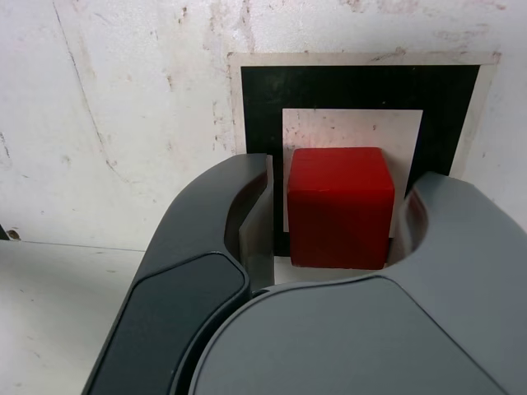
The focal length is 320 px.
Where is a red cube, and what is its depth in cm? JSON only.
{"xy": [341, 192], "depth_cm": 11.5}
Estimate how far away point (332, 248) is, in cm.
12.6
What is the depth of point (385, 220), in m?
0.12
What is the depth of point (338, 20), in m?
0.12
